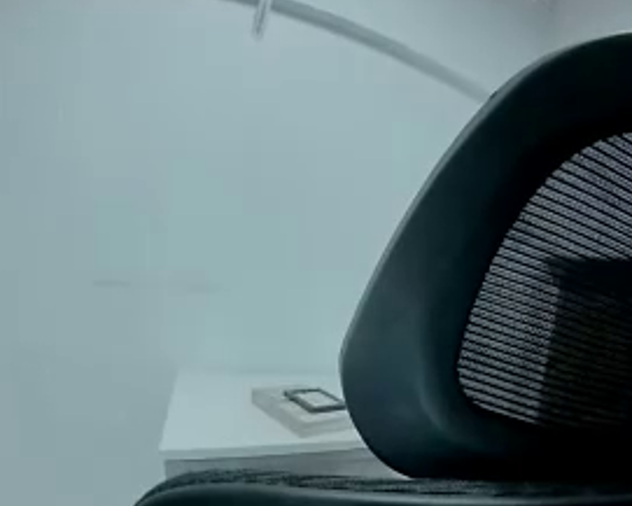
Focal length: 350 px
> Next, the distance between pixel column 502, row 61 and pixel column 185, row 453. [cm] Digits only.
212
> When you look at this picture and think about how far things are from the camera, which would you say is nearer, pixel column 124, row 409 or pixel column 502, row 61?
pixel column 124, row 409
> Depth-wise, which is further back, pixel column 318, row 395 or pixel column 143, row 453?
pixel column 143, row 453
> Would you say pixel column 290, row 180 sits under 64 cm away from the camera? Answer yes or no.
no
> Give the depth of pixel column 185, row 453 relative to the camera. [cm] Digits only.
62
> What's the range from the camera to pixel column 283, row 374, in cm? Digits only.
130
